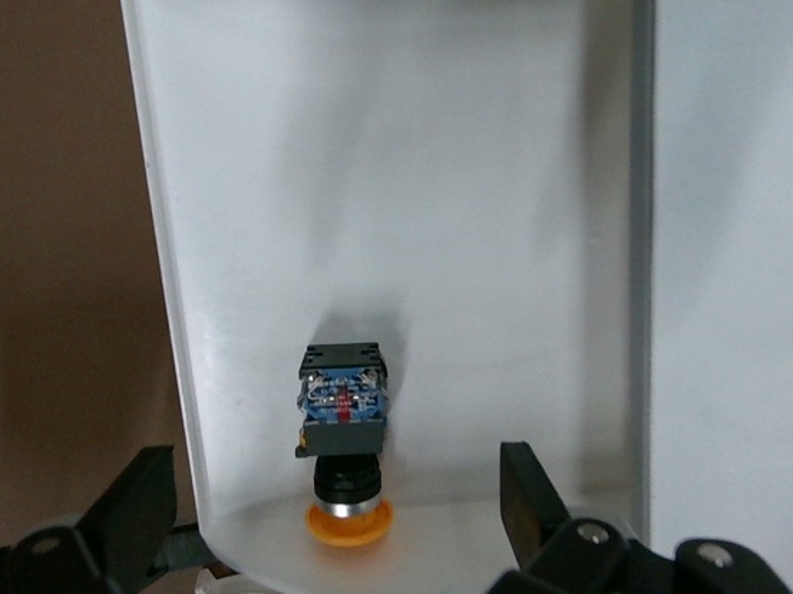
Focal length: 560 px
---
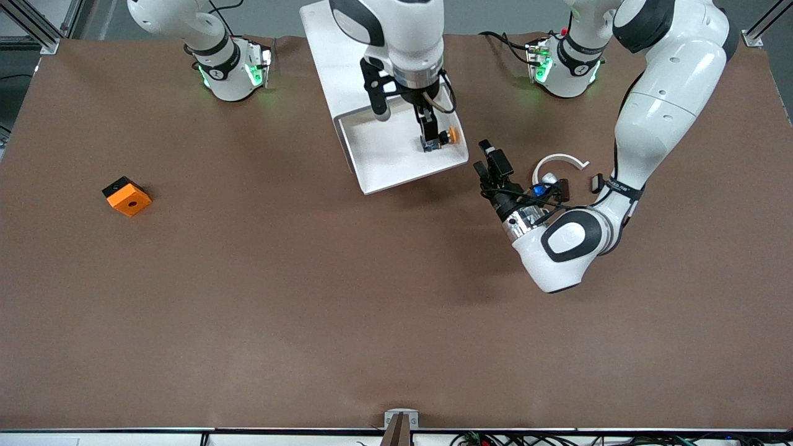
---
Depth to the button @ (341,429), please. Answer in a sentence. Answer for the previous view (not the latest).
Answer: Looking through the camera, the button @ (341,429) is about 21.9 centimeters away.
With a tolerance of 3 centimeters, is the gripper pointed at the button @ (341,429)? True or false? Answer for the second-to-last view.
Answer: True.
